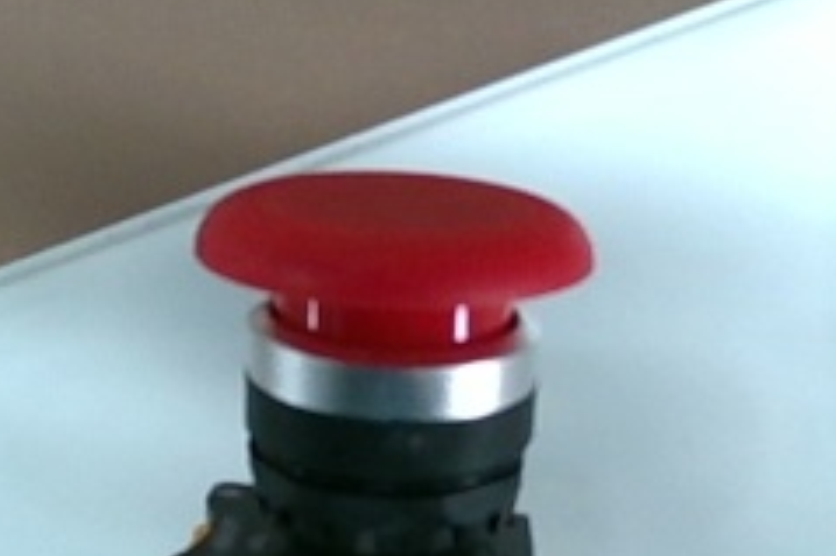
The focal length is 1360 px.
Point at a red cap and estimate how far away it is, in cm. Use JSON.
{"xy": [393, 271], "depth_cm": 12.5}
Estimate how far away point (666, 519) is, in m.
0.24
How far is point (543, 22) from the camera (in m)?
0.36
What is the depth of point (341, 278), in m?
0.12
